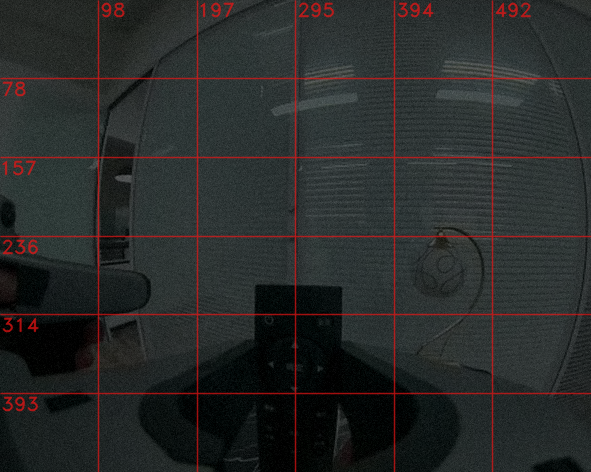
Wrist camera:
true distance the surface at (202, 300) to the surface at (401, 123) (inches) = 41.8
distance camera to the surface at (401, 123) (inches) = 22.0
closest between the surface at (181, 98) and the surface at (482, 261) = surface at (482, 261)
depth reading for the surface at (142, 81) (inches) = 48.8
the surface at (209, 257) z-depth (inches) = 33.5
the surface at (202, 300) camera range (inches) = 34.3
